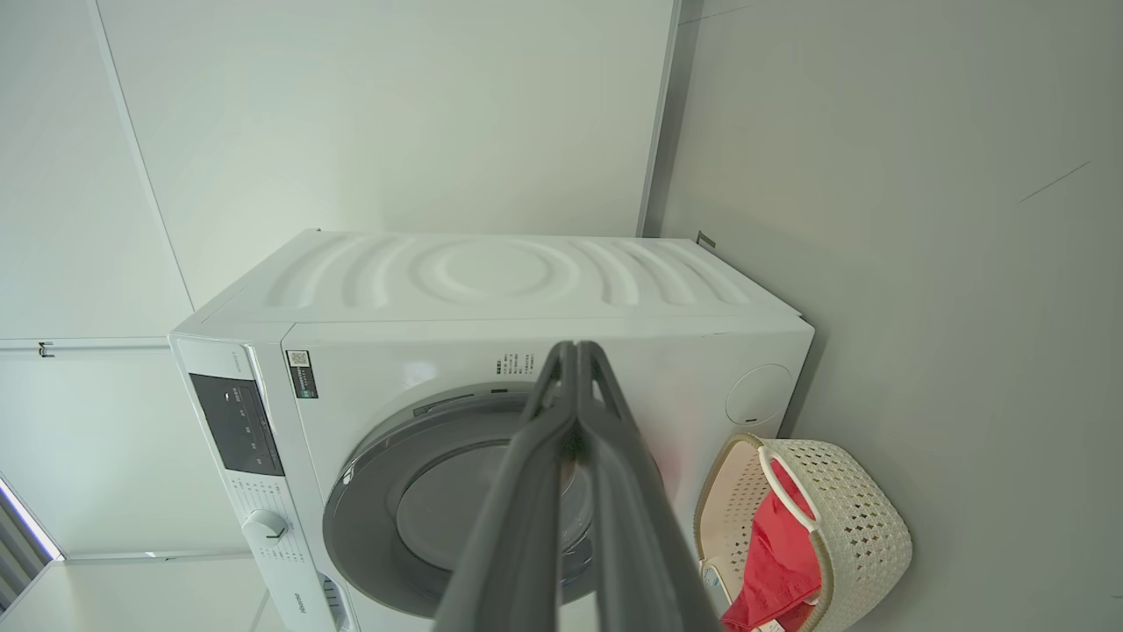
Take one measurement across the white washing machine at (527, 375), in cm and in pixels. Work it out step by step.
Physical size ≈ 85.3 cm
Edges: (223, 479), (768, 293)
Size in pixels = √((768 - 223)² + (479 - 293)²) = 576 px
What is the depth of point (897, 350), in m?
0.502
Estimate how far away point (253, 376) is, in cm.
50.8
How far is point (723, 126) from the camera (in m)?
0.911
